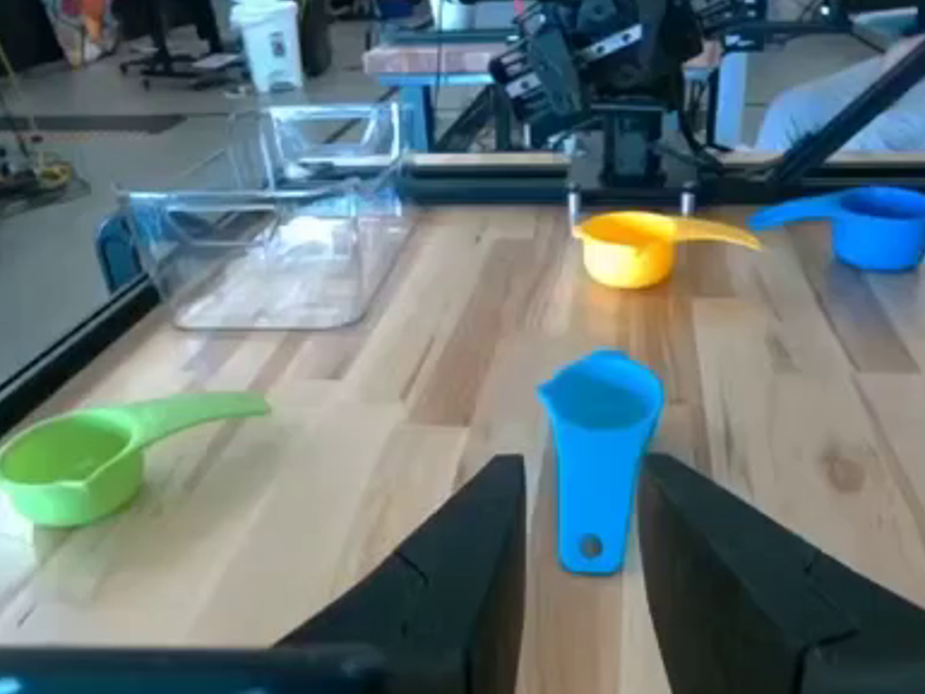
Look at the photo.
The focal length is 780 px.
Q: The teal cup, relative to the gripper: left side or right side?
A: Right!
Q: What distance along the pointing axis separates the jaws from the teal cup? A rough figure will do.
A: About 29 cm, forward only.
